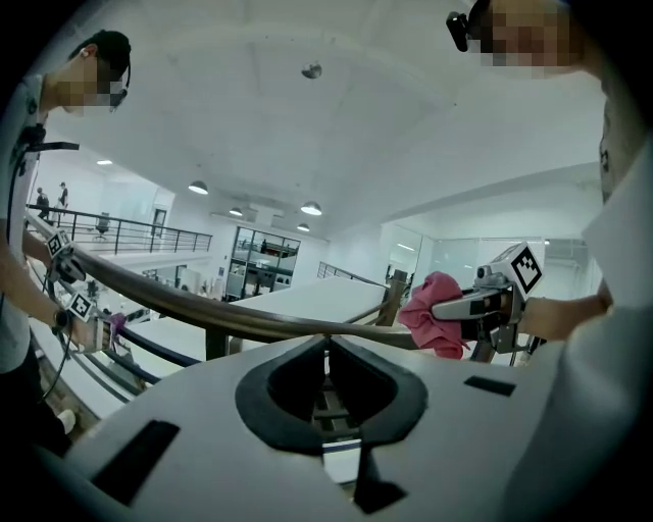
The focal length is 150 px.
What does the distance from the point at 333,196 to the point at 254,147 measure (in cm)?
313.8

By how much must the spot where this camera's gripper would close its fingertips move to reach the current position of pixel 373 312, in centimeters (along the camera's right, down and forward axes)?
(64.0, 71.7, 202.8)

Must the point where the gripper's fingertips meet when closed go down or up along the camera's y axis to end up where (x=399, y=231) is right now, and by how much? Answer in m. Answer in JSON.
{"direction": "up", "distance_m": 0.739}

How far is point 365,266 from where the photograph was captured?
3.759m

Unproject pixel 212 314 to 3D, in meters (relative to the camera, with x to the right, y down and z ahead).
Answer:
(-0.304, 0.144, 0.336)

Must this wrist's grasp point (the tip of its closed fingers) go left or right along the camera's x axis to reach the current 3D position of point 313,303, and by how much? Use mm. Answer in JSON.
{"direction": "left", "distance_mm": 216}

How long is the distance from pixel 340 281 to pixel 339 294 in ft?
0.560

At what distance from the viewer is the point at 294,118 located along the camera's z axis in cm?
245.3

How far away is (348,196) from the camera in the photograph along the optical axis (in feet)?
17.570

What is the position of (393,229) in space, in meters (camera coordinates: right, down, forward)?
(1.471, -0.686, 3.380)

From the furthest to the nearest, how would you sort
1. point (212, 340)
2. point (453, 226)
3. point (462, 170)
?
point (453, 226) > point (462, 170) > point (212, 340)

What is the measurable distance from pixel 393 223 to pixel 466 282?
6.929ft

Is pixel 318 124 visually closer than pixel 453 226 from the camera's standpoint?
Yes

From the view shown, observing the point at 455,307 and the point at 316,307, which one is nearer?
the point at 455,307

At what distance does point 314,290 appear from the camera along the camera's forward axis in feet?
6.626

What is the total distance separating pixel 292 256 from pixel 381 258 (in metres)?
6.005

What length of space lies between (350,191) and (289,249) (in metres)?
4.827

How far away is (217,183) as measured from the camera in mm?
5305

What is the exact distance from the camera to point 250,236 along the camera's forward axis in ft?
26.080

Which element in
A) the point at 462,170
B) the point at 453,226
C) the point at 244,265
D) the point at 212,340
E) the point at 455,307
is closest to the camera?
the point at 455,307

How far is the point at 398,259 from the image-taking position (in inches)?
144.52

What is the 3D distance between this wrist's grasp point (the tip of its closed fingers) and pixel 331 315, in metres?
2.083

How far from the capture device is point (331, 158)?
141.55 inches

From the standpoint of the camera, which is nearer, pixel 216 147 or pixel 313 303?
pixel 313 303

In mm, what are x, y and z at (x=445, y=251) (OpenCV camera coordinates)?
(2940, -211, 3390)

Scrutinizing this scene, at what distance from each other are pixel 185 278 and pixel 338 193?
8.814m

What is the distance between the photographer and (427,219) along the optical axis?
138.91 inches
